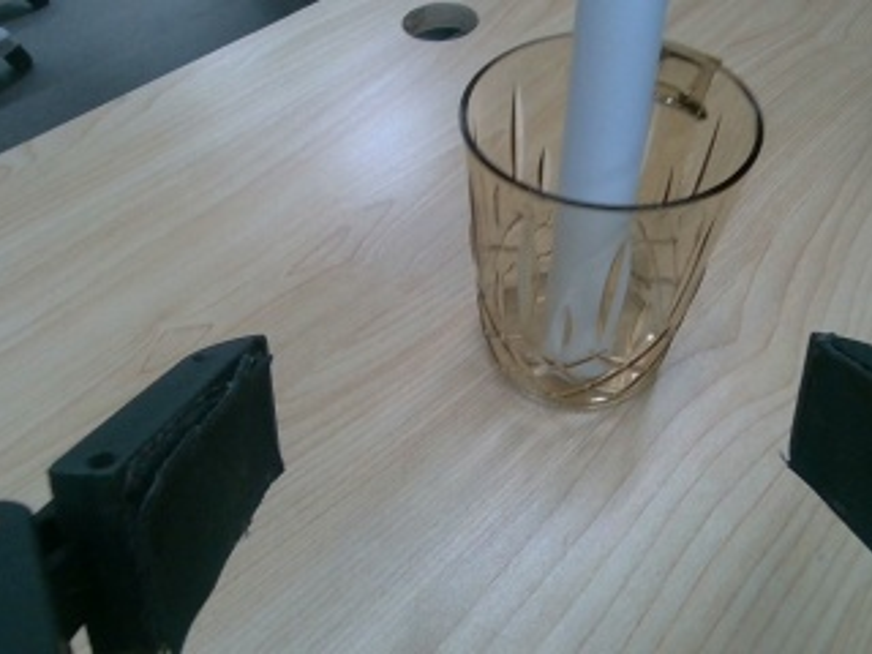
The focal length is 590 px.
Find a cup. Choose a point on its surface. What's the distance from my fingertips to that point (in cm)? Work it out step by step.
Where the fingertips would meet: at (519, 366), depth: about 11.4 cm
Cup: at (704, 145), depth: about 17.5 cm
Ahead = object depth - fingertip depth = 17.5 - 11.4 = 6.1 cm
Right of the fingertips: about 6.0 cm
Down from the fingertips: about -6.1 cm
Straight-line distance = sqrt(ahead^2 + right^2 + down^2) = sqrt(6.1^2 + 6.0^2 + (-6.1)^2) = 10.5 cm
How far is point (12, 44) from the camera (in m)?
1.456
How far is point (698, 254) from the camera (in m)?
0.154
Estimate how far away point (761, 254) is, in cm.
25.3
